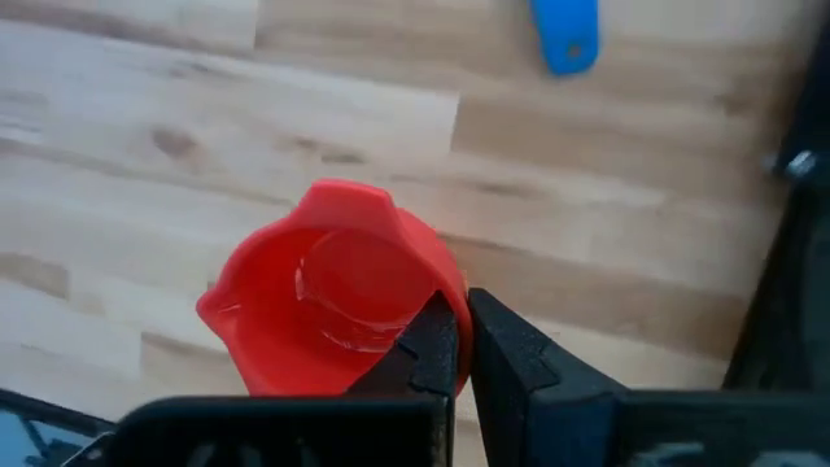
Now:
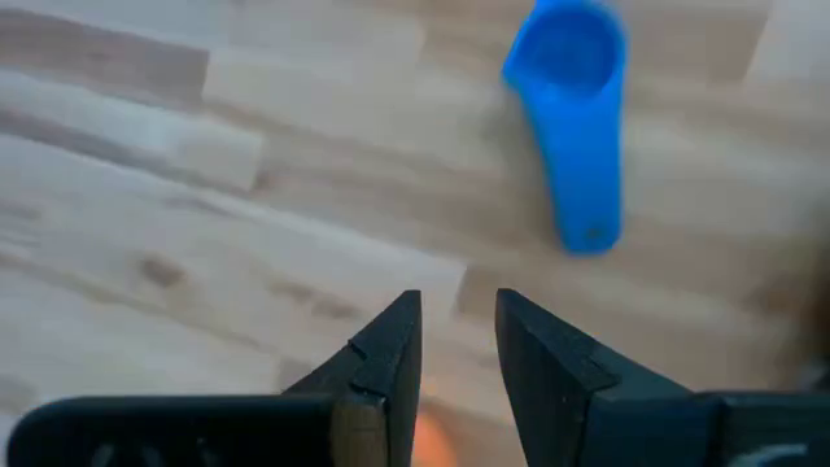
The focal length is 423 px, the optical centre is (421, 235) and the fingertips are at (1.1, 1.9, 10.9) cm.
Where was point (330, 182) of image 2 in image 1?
[327, 33]
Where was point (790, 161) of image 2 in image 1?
out of view
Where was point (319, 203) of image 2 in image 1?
[319, 55]
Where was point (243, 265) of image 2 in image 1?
[250, 125]
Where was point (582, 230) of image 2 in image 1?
[565, 48]
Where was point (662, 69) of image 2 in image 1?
out of view
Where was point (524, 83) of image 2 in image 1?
out of view
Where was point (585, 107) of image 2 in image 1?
out of view
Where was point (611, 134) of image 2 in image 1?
out of view
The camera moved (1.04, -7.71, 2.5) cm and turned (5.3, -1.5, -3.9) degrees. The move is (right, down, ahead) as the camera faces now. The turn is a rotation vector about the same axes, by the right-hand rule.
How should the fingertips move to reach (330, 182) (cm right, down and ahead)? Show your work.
Same point in image 1: (327, 33)
Lens distortion: small
Without the rotation = (327, 33) rotated by (-5.3, 1.5, 3.9) degrees = (354, 75)
Parallax in y = 75 − 182 = -107 px
Pixels from centre = 75 − 235 = -160 px
Depth = (focal length × move down − pixels from centre × move ahead) / parallax = (423 × (-7.71) − (-160) × 2.5) / (-107) = (-3261.33 − (-400)) / (-107) = -2861.33 / (-107) = 26.7 cm
Right of the camera = (x − centre x) × depth / focal length = (330 − 421) × 26.7 / 423 = -5.7 cm
Down from the camera = (y − centre y) × depth / focal length = (182 − 235) × 26.7 / 423 = -3.3 cm
From the fingertips = (right, down, depth) − fingertips = (-5.7, -3.3, 26.7) − (1.1, 1.9, 10.9) = (-6.8, -5.2, 15.8) cm
Would closing now pinch that exact spot? no
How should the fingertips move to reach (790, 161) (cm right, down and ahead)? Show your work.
Same point in image 1: out of view, so can't triangulate
Depth ≈ 21.4 cm
Right of the camera ≈ 18.9 cm
Down from the camera ≈ -3.8 cm
From the fingertips = (right, down, depth) − fingertips = (18.9, -3.8, 21.4) − (1.1, 1.9, 10.9) = (17.8, -5.7, 10.5) cm
Would closing now pinch that exact spot? no
